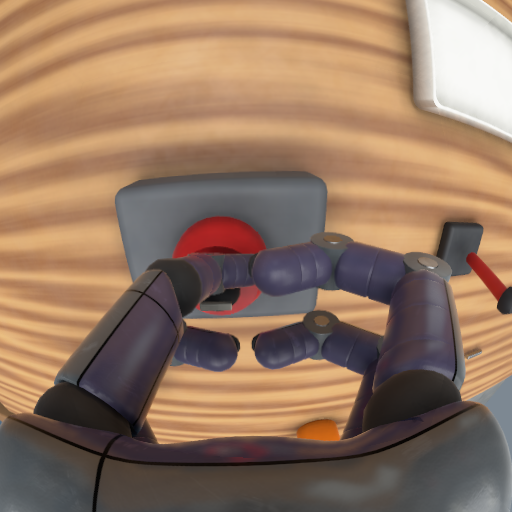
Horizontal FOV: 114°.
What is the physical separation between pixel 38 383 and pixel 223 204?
0.539 meters

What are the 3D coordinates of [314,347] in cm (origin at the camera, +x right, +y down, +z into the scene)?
(2.8, 4.4, 11.7)

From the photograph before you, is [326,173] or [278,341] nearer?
[278,341]

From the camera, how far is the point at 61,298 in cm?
25.5

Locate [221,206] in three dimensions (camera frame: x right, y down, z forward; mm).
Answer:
(-24, -34, 172)

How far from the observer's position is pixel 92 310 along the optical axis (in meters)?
0.264

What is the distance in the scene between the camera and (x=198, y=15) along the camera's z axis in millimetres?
144

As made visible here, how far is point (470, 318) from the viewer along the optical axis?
32.2cm

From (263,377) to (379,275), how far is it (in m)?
0.292

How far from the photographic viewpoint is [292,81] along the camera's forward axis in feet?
0.582

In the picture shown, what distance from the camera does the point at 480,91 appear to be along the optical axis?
0.550 feet

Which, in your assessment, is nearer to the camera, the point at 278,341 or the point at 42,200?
the point at 278,341

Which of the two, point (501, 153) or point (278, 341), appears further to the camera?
point (501, 153)

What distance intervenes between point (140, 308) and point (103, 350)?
0.055 ft

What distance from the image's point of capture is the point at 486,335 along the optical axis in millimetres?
356

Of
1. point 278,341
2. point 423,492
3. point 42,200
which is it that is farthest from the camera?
point 42,200

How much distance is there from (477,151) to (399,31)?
6.39 inches

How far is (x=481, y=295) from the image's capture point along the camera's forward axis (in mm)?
302

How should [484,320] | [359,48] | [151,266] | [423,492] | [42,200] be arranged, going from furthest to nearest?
[484,320], [42,200], [359,48], [151,266], [423,492]

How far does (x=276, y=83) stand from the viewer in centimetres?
17.8

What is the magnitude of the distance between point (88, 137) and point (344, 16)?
25.7 centimetres

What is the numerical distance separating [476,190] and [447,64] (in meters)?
0.153

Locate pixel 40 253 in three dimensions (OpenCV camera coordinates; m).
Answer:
(-0.253, -0.003, 0.227)
